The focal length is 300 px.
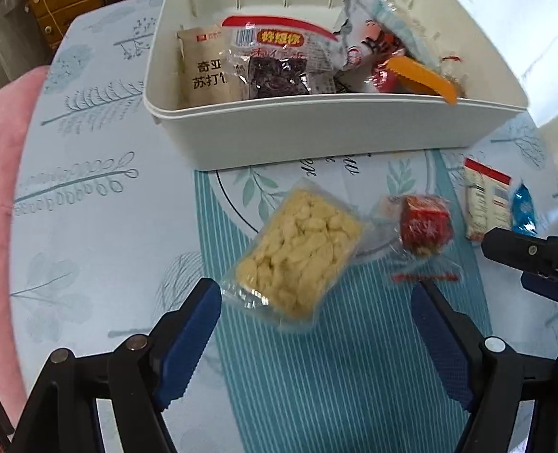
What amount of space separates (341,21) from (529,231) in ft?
0.86

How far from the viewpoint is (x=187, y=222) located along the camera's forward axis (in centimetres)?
21.8

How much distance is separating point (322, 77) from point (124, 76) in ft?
0.71

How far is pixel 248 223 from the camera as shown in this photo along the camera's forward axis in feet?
0.73

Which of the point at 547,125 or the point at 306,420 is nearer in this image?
the point at 306,420

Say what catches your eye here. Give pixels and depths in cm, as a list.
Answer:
- red wrapped sweet [426,224]: 20.1 cm
- orange wrapper [421,84]: 16.7 cm
- dark dried-fruit bag [281,68]: 17.2 cm
- brown cracker packet [204,72]: 22.0 cm
- striped teal mat [339,385]: 19.1 cm
- white-and-blue packet [403,26]: 17.5 cm

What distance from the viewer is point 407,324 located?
0.682ft

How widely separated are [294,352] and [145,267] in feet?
0.41

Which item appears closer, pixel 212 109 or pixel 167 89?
pixel 212 109

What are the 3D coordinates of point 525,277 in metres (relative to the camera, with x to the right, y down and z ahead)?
(0.183, 0.043, 0.163)

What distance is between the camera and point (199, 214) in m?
0.22

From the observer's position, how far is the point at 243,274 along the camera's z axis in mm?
184

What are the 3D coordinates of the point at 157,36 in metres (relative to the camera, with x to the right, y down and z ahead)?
(-0.088, -0.128, 0.162)

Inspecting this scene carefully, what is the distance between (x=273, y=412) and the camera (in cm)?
18.3

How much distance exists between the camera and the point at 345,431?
0.593ft

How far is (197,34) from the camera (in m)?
0.22

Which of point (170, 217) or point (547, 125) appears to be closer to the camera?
point (170, 217)

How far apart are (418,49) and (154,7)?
33.8cm
